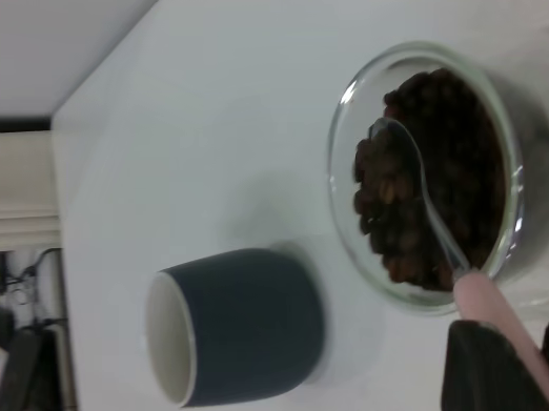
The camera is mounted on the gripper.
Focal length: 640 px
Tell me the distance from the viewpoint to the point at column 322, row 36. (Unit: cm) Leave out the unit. 37.2
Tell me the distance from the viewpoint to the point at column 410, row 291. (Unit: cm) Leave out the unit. 21.6
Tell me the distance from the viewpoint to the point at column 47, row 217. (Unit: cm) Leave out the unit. 93.5
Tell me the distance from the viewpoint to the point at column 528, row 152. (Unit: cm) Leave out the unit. 19.0
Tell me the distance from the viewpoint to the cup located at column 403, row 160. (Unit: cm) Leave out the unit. 22.0
